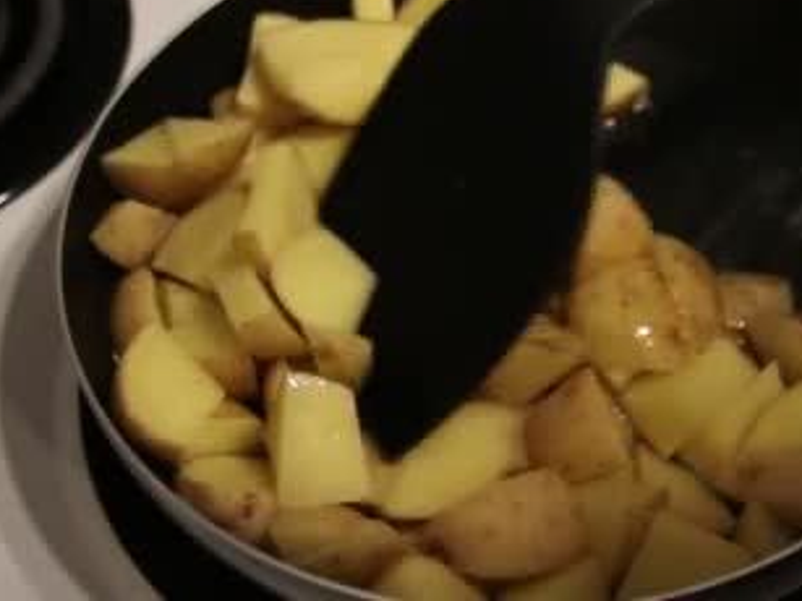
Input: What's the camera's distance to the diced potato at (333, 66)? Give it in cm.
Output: 73.5
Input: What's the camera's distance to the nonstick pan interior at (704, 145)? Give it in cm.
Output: 79.3
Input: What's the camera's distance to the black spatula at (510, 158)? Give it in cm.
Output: 72.3
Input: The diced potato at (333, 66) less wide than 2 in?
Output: Yes
